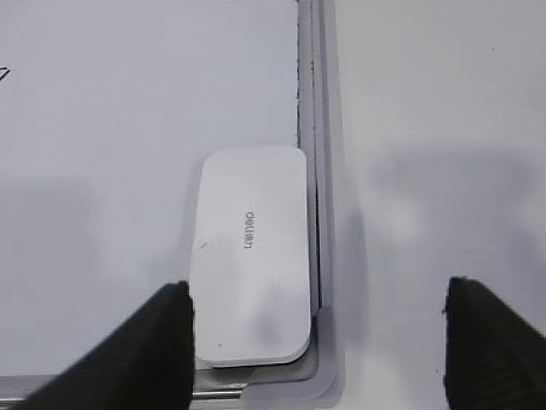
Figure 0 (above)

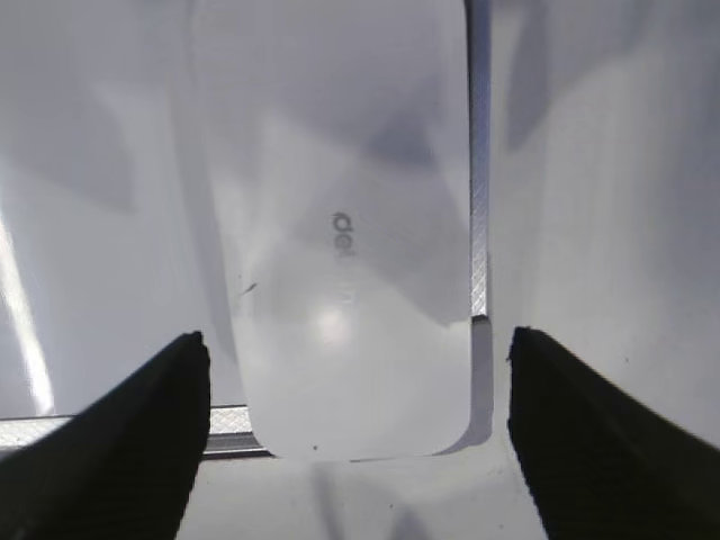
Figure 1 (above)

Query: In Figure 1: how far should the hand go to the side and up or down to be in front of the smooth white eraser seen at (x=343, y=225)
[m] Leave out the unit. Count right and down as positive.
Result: (-0.003, -0.021)
